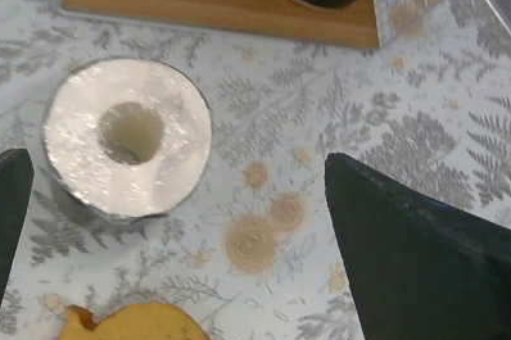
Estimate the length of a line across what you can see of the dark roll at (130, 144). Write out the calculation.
True size: about 9.6 cm
Edges: (44, 144), (211, 144)
Apparent size = 211 - 44 = 167 px
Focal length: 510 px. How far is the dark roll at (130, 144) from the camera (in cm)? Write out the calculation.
Depth = focal length * true size / apparent size = 510 * 9.6 / 167 = 29.3 cm
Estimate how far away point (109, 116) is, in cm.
29.7
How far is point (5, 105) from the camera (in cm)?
38.7
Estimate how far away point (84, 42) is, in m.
0.418
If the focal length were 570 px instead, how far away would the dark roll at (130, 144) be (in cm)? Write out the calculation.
Depth = focal length * true size / apparent size = 570 * 9.6 / 167 = 32.8 cm
